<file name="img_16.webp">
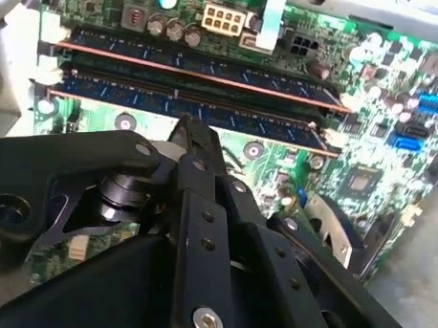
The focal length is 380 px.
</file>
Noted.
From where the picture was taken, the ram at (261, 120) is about 7.6 inches away.
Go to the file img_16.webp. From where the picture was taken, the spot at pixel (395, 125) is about 8.8 inches away.
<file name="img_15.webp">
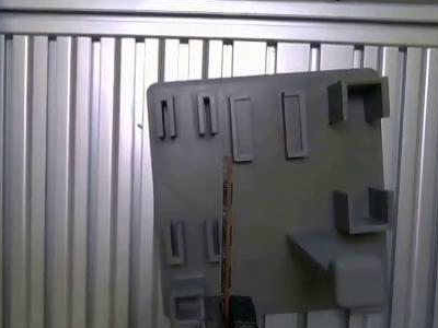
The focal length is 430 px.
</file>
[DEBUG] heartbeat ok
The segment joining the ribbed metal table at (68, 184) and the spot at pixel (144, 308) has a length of 5.3 inches.
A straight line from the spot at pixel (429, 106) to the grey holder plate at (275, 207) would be 6.6 inches long.
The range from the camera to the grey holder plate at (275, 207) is 15.4 inches.
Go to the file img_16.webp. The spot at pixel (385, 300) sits 10.8 inches from the camera.
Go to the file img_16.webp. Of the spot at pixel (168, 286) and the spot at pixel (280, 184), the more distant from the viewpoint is the spot at pixel (280, 184).
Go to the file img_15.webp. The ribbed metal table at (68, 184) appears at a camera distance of 15.3 inches.
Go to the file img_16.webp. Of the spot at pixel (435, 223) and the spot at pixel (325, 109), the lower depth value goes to the spot at pixel (325, 109).
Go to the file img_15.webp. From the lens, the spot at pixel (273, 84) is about 15.3 inches away.
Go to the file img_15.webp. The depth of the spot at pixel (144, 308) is 15.4 inches.
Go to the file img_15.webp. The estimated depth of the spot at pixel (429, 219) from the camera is 16.1 inches.
